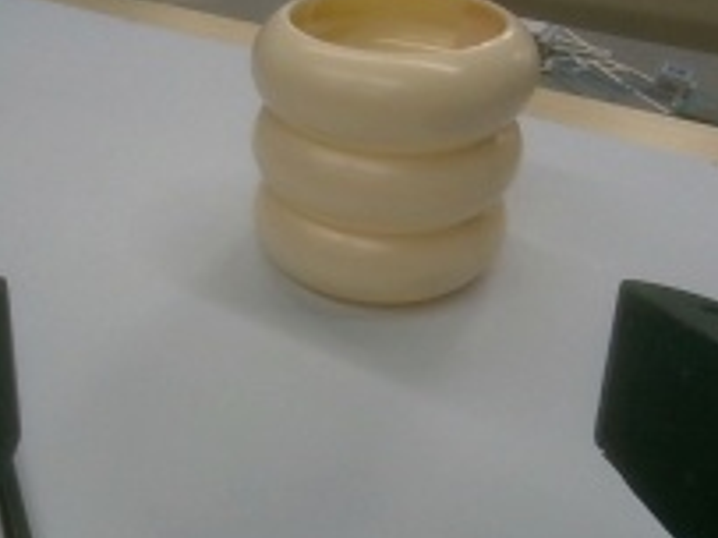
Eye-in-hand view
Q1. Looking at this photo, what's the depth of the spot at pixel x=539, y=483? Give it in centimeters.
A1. 24.7 centimeters

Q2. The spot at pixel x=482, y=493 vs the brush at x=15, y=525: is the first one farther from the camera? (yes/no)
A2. Yes

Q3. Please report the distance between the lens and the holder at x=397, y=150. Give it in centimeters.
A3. 26.4 centimeters

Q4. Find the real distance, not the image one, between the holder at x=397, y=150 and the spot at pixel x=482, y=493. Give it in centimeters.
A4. 11.3 centimeters

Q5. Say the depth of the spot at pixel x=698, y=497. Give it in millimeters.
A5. 87 millimeters

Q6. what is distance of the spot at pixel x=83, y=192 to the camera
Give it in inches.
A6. 14.2 inches

